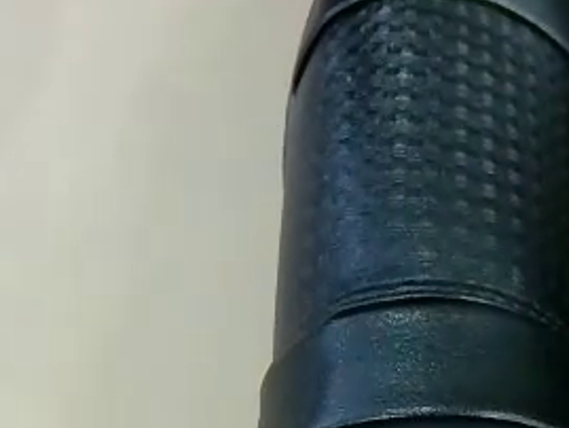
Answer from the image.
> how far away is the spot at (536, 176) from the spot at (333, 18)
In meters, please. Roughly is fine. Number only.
0.06
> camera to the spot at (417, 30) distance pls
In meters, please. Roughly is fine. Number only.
0.15
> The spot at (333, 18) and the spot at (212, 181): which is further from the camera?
spot at (212, 181)
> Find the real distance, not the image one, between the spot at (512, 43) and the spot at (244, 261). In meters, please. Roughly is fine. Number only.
0.12
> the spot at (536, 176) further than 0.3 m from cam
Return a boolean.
false
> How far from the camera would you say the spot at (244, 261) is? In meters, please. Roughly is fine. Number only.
0.24
